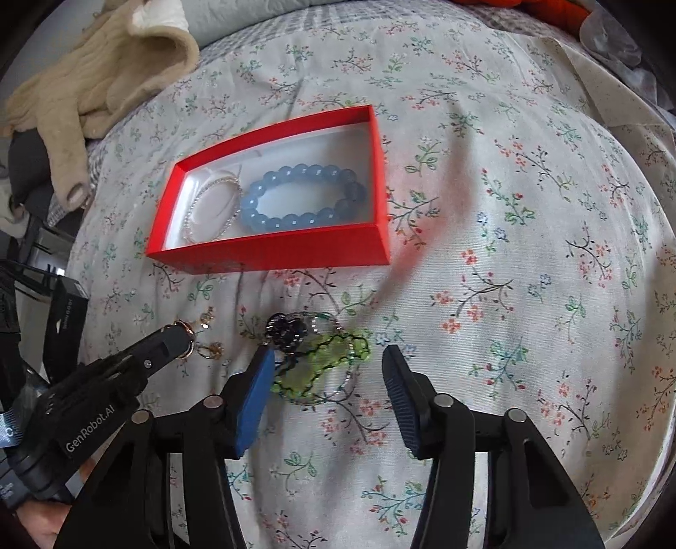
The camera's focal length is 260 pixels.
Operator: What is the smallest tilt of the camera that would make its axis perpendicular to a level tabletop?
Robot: 25 deg.
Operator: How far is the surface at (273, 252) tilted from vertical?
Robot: 5 deg.
